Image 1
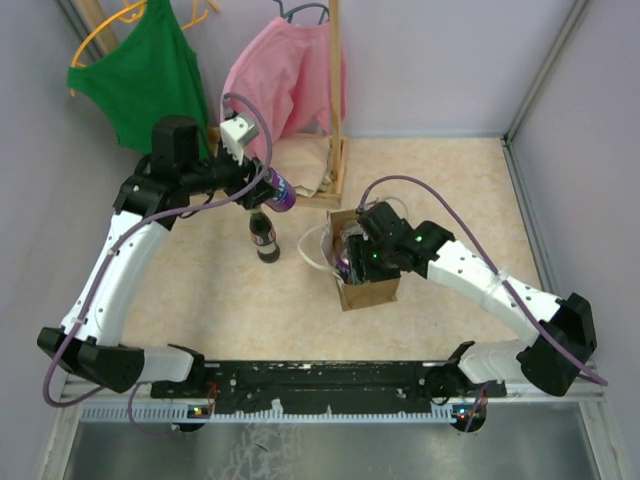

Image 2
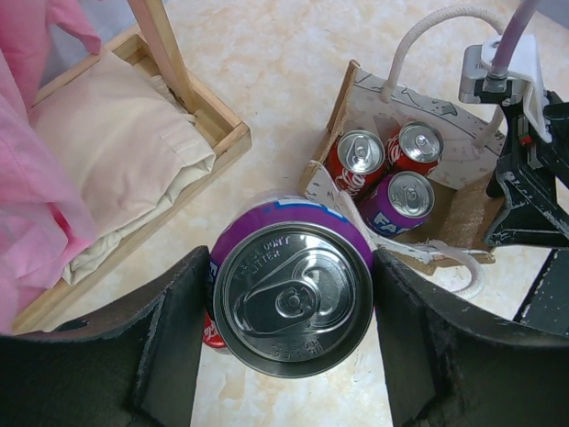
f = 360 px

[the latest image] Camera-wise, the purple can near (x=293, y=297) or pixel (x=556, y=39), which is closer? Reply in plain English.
The purple can near (x=293, y=297), I think.
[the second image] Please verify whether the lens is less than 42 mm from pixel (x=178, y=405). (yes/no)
no
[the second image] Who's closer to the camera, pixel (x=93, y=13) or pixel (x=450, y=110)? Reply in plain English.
Pixel (x=450, y=110) is nearer.
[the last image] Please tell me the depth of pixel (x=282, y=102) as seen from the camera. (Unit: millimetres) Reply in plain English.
544 mm from the camera.
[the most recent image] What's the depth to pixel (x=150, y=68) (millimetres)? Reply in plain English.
That's 533 mm.
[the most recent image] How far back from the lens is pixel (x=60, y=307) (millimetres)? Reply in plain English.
It's about 433 mm away.
